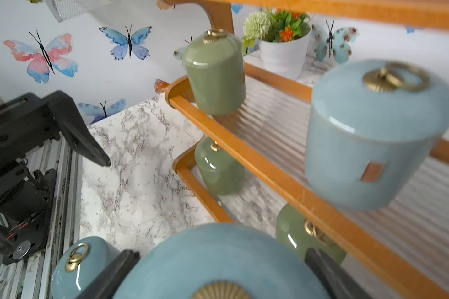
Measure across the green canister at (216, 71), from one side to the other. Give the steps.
Actual size ~ 6.9 cm
Edges: (187, 75), (243, 69)
Size in the image = sqrt((243 - 187)**2 + (75 - 69)**2) = 56 px
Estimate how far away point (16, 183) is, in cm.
21.0
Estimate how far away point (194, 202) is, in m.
0.387
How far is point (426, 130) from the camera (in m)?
0.114
